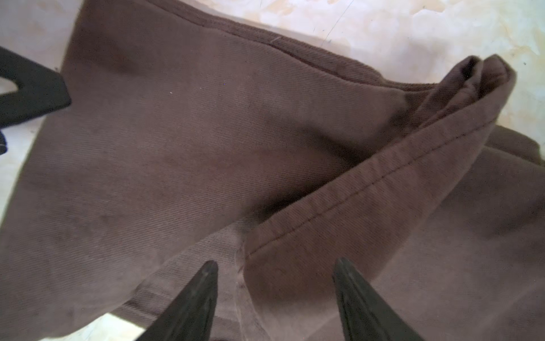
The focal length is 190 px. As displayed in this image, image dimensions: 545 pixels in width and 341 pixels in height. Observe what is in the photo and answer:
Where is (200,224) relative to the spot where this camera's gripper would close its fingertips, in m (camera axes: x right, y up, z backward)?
(-0.050, 0.015, -0.035)

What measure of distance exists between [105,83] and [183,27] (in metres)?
0.072

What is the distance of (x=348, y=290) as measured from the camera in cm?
7.8

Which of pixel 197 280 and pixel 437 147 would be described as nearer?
pixel 197 280

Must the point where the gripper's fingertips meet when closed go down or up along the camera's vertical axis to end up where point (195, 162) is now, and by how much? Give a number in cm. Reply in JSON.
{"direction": "up", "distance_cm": 5.5}

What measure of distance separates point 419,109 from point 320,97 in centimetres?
7.7

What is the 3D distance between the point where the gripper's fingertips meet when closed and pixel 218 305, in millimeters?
88

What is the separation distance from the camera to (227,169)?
5.45 inches

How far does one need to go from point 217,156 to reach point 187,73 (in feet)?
0.215

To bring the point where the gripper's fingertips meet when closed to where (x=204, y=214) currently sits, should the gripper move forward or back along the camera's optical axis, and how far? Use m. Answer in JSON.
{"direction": "forward", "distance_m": 0.034}

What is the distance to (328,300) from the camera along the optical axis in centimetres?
11.2

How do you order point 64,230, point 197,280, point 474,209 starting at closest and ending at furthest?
point 197,280, point 64,230, point 474,209

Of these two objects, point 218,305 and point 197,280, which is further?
point 218,305

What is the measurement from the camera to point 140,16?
5.90 inches

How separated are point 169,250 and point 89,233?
5.1 centimetres

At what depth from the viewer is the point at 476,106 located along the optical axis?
0.414 ft

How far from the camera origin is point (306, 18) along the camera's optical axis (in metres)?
0.167

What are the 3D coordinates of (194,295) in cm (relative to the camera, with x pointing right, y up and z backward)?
(-2.9, -4.5, -7.1)

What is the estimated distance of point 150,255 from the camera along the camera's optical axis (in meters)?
0.127

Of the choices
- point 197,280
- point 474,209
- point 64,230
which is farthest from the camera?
point 474,209

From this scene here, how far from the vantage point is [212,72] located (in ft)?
0.492

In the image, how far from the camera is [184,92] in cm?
14.6

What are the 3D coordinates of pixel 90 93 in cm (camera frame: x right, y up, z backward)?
(-13.5, 5.1, -14.1)

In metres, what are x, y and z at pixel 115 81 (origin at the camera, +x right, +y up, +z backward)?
(-0.119, 0.061, -0.144)

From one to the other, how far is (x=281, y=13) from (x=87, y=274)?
0.763 feet

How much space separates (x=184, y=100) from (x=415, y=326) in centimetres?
24.3

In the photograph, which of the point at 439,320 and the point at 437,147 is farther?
the point at 439,320
